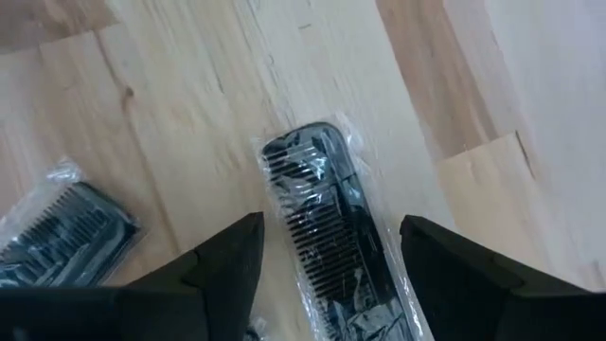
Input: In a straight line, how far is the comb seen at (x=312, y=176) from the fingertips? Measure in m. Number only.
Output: 0.020
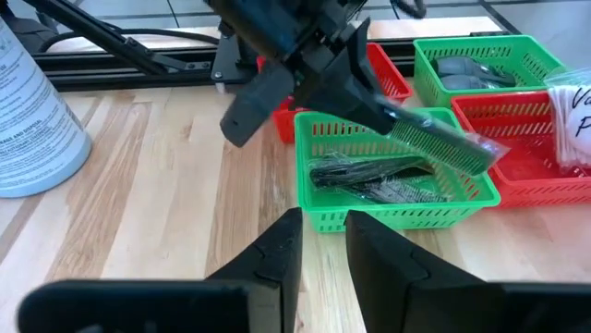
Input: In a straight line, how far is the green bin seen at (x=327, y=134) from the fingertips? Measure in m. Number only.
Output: 0.204
